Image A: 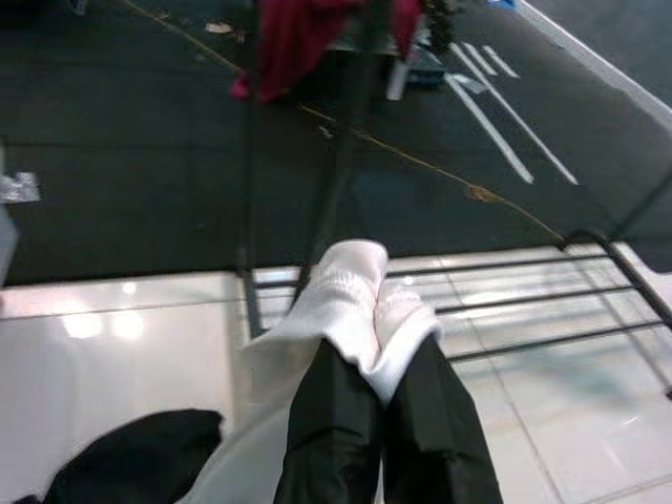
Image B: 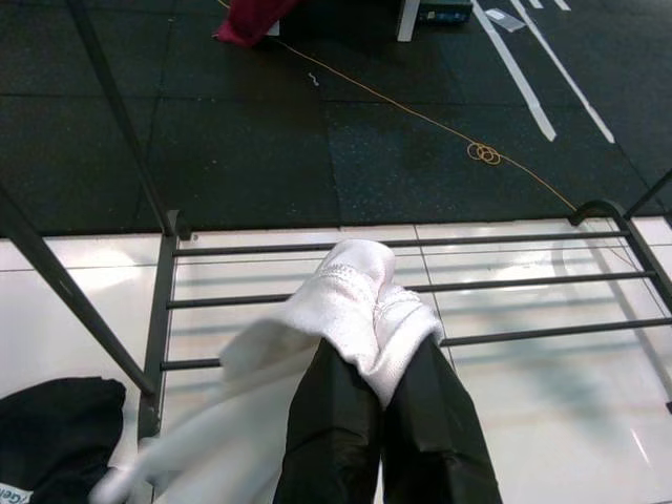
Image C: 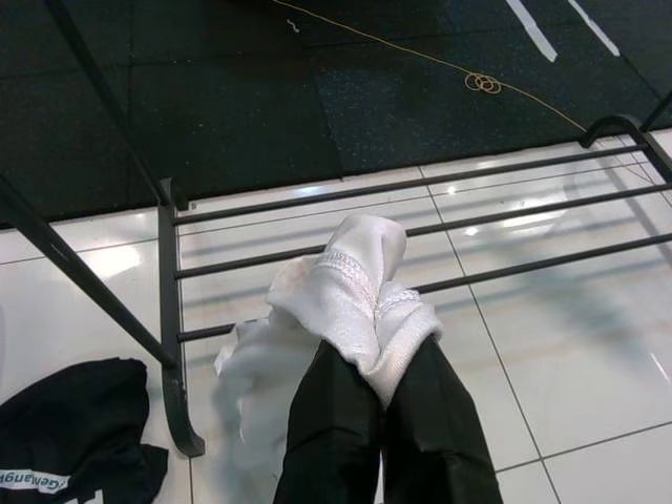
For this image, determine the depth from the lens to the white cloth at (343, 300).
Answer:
Around 8.6 cm.
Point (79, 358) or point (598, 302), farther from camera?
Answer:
Point (598, 302).
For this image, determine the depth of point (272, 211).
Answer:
Around 89.4 cm.
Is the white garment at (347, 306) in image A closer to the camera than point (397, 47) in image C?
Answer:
Yep.
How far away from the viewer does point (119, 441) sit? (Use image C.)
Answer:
Around 63.3 cm.
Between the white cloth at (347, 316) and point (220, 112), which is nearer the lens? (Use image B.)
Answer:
The white cloth at (347, 316).
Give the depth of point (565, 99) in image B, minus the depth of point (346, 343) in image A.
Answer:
128.8 cm.
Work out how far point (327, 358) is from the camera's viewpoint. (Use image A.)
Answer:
Around 7.3 cm.
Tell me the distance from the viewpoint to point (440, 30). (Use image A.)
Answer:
Around 121.3 cm.
